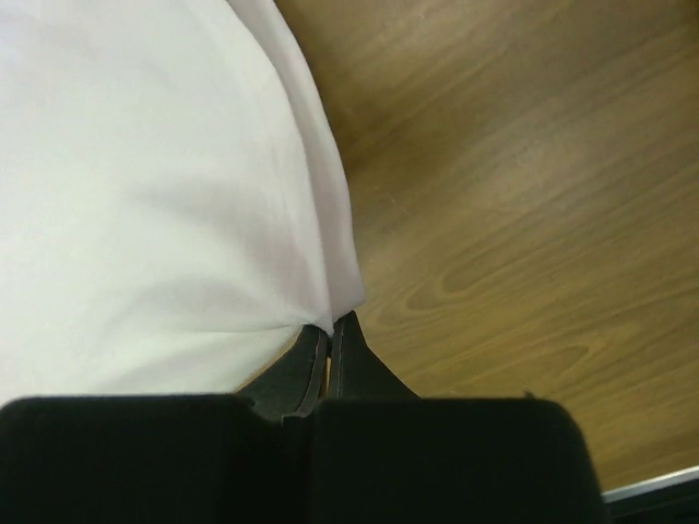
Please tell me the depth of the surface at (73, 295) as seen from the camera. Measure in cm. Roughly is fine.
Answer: 27 centimeters.
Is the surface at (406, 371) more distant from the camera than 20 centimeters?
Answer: Yes
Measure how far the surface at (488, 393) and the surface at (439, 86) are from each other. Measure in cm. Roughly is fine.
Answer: Around 18 centimeters, point to point.
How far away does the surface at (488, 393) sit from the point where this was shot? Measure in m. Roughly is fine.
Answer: 0.27 meters from the camera.
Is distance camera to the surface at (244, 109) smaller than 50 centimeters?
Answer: Yes
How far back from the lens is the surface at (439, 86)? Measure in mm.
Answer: It's 199 millimeters away.
